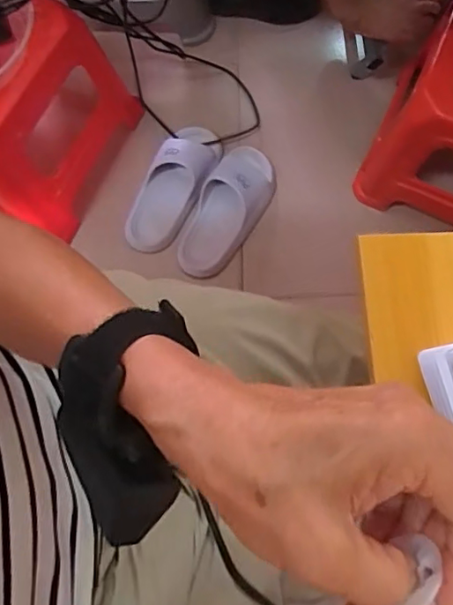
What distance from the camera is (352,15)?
83.1cm

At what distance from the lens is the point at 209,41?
38.80 inches

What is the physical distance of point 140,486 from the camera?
0.889 feet

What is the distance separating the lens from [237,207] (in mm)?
859

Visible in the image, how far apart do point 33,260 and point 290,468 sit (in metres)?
0.167

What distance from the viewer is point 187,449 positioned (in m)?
0.221

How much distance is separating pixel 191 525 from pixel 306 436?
26.6cm

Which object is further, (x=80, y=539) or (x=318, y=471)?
(x=80, y=539)

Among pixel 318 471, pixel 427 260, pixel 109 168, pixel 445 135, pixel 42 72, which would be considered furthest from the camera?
pixel 109 168

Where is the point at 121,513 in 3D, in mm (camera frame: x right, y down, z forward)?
(-43, 85, 275)

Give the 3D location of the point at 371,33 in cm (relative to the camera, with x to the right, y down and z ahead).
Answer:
(25.0, -46.3, 85.6)

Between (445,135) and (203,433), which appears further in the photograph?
(445,135)

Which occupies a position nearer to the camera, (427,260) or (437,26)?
(427,260)

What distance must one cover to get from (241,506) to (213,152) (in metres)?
0.752

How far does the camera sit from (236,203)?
2.817 feet

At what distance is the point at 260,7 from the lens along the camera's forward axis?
1000 mm

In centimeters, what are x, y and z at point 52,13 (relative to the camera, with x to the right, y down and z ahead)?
(-22.8, -37.6, 67.8)

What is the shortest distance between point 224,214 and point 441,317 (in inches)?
22.06

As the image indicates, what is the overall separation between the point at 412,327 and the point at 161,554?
220mm

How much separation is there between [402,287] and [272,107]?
0.815 m

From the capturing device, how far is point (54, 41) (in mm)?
719

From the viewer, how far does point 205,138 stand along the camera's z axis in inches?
35.12

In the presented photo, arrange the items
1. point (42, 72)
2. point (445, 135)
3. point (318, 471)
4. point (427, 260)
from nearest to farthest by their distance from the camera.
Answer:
point (318, 471)
point (427, 260)
point (445, 135)
point (42, 72)
